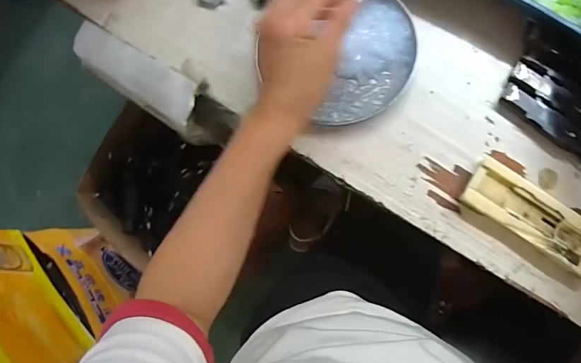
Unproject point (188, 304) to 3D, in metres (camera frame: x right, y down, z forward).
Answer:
(-0.081, 0.094, 0.326)

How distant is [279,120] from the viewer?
0.315 meters

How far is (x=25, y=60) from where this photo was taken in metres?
1.374

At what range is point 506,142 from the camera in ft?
1.170

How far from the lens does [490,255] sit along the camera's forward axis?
0.351m

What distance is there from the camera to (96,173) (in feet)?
2.525

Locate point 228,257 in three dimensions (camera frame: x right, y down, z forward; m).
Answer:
(-0.050, 0.059, 0.341)

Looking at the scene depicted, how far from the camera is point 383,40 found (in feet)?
1.233

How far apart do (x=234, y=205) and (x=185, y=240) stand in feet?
0.150

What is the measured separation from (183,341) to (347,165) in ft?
0.697

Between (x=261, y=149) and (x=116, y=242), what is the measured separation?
55.4cm

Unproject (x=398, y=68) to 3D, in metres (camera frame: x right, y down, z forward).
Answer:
(0.098, -0.104, 0.385)

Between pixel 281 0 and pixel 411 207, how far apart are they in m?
0.204

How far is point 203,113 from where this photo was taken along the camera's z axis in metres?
0.423

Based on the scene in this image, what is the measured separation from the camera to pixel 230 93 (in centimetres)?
41.6

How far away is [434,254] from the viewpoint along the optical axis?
50.8cm
